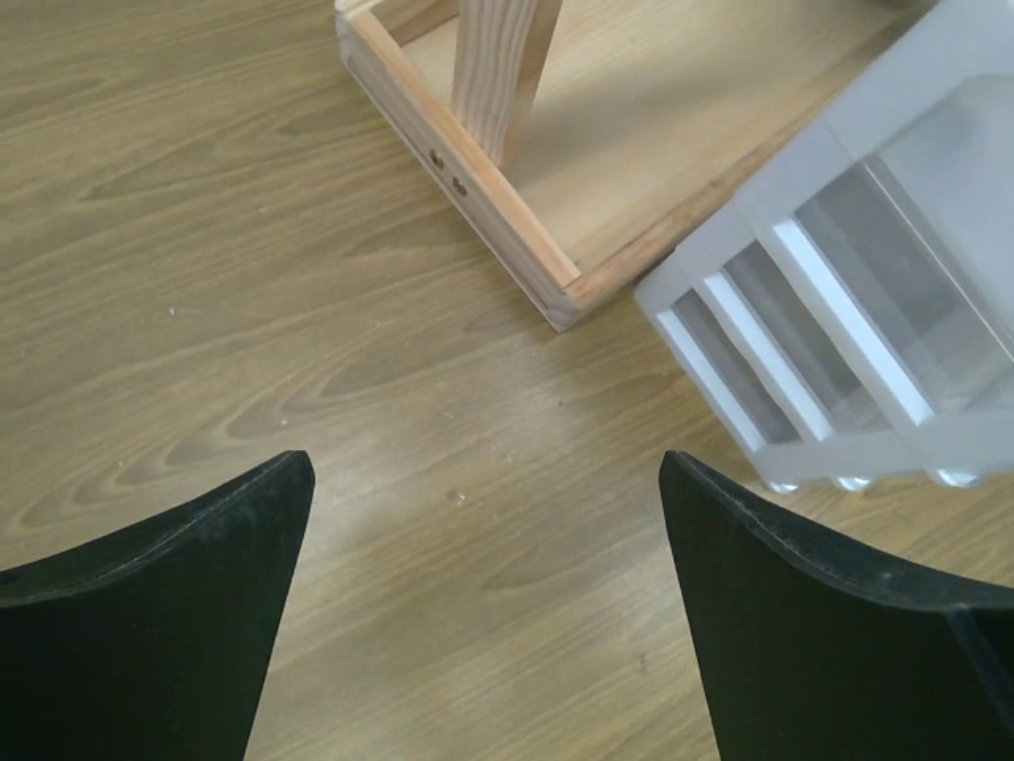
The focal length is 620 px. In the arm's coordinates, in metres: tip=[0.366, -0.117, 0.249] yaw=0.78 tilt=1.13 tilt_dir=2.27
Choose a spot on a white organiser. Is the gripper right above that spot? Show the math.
White organiser: pixel (835, 309)
Going straight down, the gripper lands at: (437, 512)
Gap right in the picture ≈ 0.164 m
Gap up in the picture ≈ 0.081 m
Picture right, in the arm's axes = (cos(yaw), sin(yaw)) = (cos(0.78), sin(0.78)) = (0.711, 0.703)
Picture up, in the arm's axes = (-sin(yaw), cos(yaw)) = (-0.703, 0.711)
Move = gap right × picture right + gap up × picture up = 0.164 × (0.711, 0.703) + 0.081 × (-0.703, 0.711) = (0.060, 0.173) m
New position = tip + move = (0.366, -0.117) + (0.060, 0.173) = (0.426, 0.056) m
Distance to move = √(0.060² + 0.173²) = 0.183 m
Lined up (within 0.02 m)? 0.183 ≥ 0.02, so no
